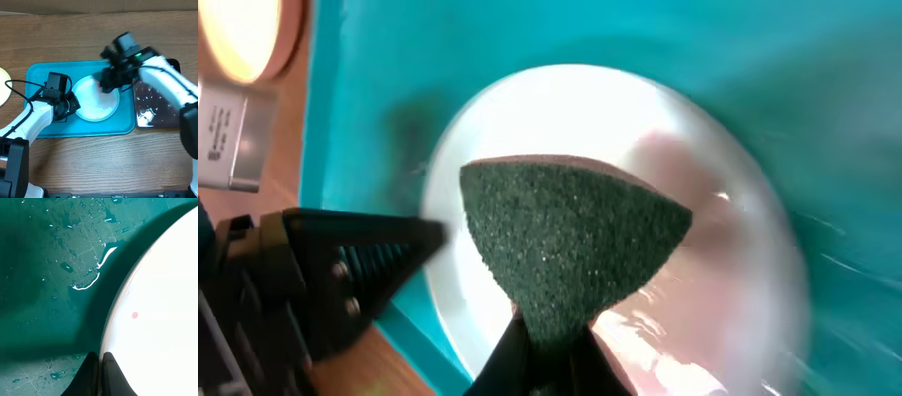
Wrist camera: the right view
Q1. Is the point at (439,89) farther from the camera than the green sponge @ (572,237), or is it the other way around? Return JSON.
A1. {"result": "point at (439,89)"}

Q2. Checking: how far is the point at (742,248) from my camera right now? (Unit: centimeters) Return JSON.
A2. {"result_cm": 13.9}

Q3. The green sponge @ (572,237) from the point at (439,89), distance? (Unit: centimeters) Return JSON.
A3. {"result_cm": 17.3}

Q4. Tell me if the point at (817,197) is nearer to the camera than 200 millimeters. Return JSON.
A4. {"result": true}

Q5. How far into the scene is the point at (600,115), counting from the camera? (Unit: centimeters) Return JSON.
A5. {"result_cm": 16.5}

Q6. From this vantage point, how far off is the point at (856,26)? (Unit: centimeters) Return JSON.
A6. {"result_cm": 11.5}

